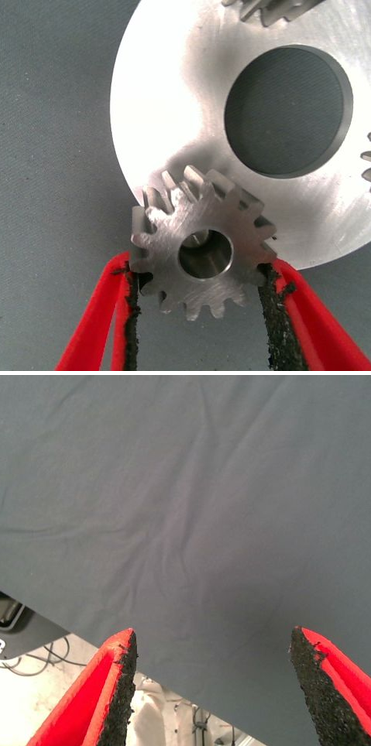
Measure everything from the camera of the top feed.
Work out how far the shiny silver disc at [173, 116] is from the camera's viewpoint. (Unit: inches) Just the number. 4.3
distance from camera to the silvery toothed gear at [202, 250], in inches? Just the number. 3.6
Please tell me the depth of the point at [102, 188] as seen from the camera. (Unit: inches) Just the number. 4.8
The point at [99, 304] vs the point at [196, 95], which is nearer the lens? point at [99, 304]
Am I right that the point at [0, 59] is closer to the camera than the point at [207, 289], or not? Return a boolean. False
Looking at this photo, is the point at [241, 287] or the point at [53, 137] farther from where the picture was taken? point at [53, 137]
